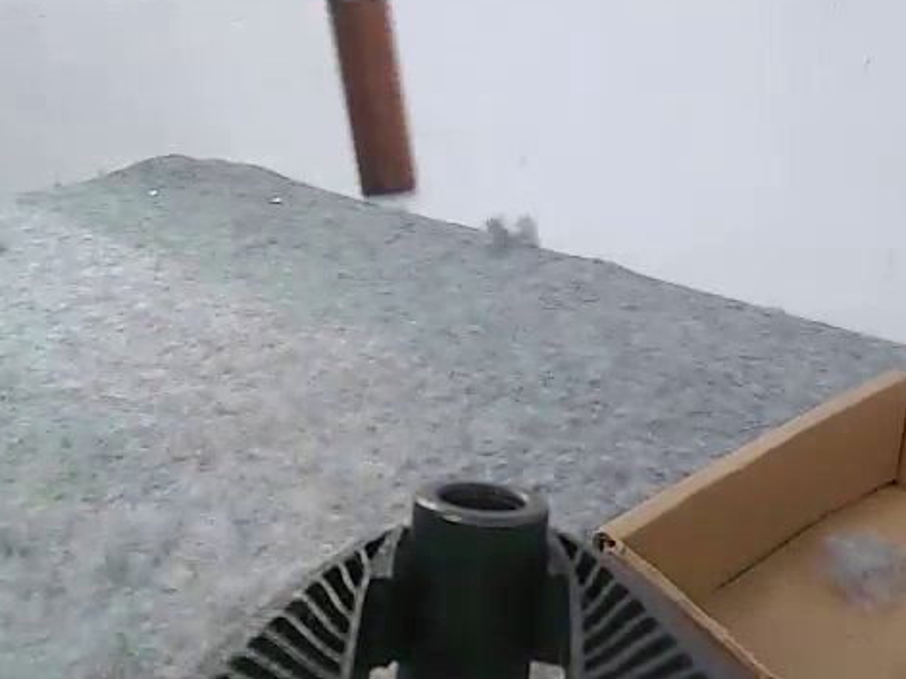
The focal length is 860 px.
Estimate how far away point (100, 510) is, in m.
0.274
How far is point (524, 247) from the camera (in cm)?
52.9
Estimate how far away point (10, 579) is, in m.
0.243
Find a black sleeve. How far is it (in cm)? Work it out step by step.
Position in the image: (470, 622)
Endpoints: (398, 620), (540, 633)
Span in pixels = √((540 − 398)² + (633 − 620)²) = 143 px
Real span ≈ 2.0 cm
Depth = focal length × real span ÷ span in pixels = 860 × 2.0 ÷ 143 = 12.0 cm
